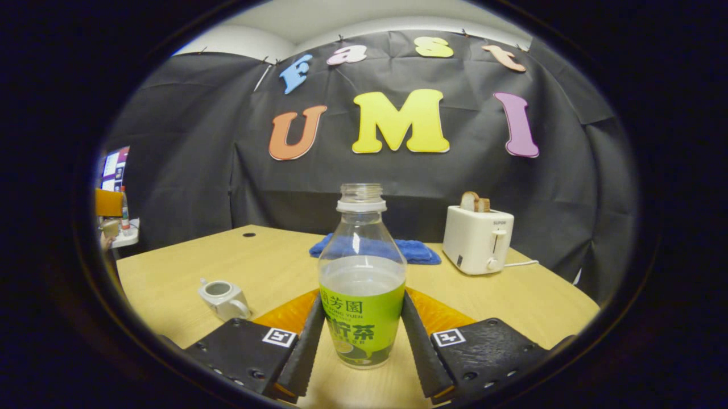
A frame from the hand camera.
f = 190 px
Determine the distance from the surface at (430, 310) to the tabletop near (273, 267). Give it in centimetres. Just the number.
41.2
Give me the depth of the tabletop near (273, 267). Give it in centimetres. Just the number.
39.1
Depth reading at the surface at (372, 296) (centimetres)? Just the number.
9.8
